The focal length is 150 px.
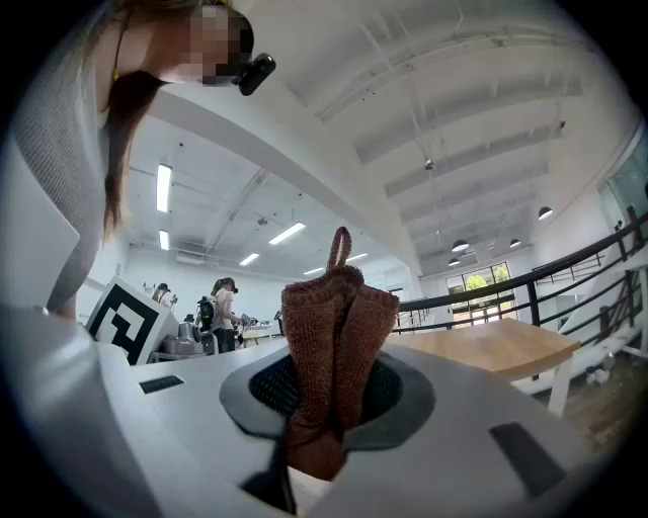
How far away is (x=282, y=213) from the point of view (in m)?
4.27

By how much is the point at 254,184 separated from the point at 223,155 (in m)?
0.89

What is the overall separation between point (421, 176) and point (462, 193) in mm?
1831

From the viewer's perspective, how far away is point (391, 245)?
3.20m

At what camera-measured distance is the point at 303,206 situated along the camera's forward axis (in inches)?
160.55

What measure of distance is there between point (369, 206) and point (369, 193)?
427mm

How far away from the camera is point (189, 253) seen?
4.61 meters

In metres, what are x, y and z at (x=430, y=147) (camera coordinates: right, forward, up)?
(2.143, 2.400, 2.396)

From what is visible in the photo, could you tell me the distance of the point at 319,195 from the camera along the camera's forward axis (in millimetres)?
1583

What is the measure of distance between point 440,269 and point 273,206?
8138 millimetres

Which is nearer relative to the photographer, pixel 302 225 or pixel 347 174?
pixel 347 174

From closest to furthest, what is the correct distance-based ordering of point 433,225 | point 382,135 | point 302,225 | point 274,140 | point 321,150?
point 274,140, point 321,150, point 382,135, point 302,225, point 433,225

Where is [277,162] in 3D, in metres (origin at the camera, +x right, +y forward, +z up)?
(-0.421, 1.122, 0.835)

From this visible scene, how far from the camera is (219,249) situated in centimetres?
548.8

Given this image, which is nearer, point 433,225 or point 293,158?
point 293,158

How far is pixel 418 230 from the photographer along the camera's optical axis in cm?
563.5

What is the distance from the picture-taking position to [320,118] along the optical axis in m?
1.80

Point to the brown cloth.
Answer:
[327, 335]
